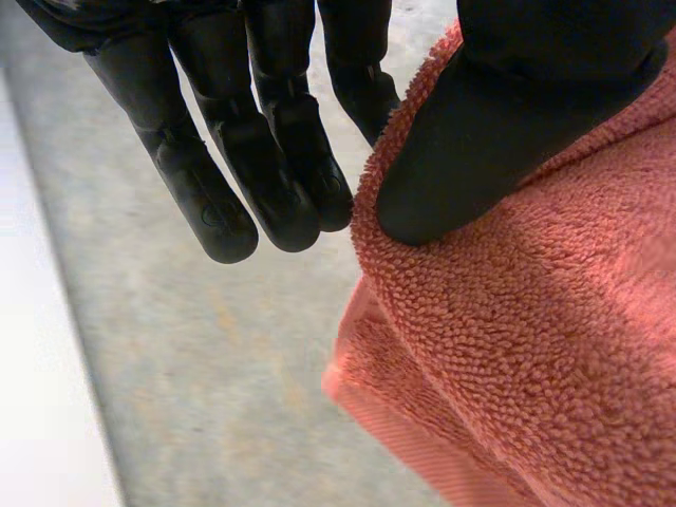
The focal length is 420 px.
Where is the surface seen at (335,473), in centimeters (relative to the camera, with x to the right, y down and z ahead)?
(-0.5, 27.9, 53.0)

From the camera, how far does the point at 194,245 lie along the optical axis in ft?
2.146

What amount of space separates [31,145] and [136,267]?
33.2 cm

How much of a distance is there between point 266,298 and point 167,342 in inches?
6.48

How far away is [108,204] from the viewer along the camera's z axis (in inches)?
27.48

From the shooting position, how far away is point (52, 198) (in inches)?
28.07

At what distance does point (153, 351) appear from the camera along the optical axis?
61.8cm

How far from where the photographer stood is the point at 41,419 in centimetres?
50.3

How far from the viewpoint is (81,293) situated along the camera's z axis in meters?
0.658

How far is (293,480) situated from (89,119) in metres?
0.699

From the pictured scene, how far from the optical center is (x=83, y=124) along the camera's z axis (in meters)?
0.744

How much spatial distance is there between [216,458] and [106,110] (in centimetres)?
62.8

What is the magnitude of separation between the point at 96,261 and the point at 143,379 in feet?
0.703

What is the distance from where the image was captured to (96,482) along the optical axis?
0.524 m

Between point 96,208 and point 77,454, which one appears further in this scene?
point 96,208

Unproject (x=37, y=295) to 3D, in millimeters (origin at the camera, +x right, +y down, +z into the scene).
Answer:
(-439, 56, 598)

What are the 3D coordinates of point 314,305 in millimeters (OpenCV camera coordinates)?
(-36, 71, 601)

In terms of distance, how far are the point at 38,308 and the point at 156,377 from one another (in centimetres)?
19.2

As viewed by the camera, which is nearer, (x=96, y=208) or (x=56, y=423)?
(x=56, y=423)

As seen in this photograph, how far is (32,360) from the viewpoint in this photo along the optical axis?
20.98 inches
